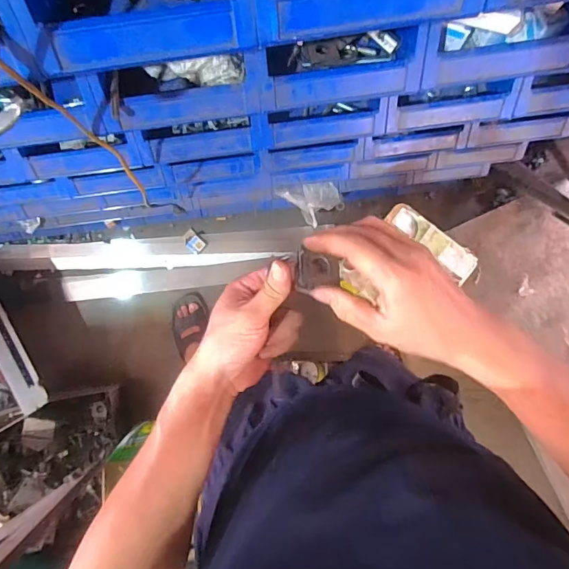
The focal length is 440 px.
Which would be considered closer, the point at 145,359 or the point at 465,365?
the point at 465,365

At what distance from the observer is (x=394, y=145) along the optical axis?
0.869 metres

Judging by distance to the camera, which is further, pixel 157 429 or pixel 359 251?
pixel 157 429

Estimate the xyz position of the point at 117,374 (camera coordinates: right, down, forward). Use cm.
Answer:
(-55.5, 28.5, 144.7)

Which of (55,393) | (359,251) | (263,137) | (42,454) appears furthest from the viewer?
(55,393)

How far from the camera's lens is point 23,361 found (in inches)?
47.25

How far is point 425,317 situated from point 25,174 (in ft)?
2.312

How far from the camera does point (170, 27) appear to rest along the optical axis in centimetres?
37.6

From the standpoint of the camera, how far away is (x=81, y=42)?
36.6cm

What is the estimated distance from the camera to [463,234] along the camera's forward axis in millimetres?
1211

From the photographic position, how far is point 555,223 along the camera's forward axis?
3.986 ft

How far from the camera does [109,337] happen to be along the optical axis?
4.742 ft

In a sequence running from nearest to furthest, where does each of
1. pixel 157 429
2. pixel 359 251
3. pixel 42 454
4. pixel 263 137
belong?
pixel 359 251, pixel 157 429, pixel 263 137, pixel 42 454

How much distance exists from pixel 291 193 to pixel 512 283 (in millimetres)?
633

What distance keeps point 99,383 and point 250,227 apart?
2.346ft

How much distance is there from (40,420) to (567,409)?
134.2 cm

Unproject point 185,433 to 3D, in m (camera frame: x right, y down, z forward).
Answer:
(-0.091, 0.130, 0.406)

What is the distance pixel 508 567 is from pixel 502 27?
55.2 centimetres

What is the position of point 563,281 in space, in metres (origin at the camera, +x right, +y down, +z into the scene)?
(0.736, -0.020, 1.236)

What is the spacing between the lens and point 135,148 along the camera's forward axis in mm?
686

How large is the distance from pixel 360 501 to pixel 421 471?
54mm

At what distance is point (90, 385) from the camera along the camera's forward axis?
1454 millimetres

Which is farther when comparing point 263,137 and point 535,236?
point 535,236
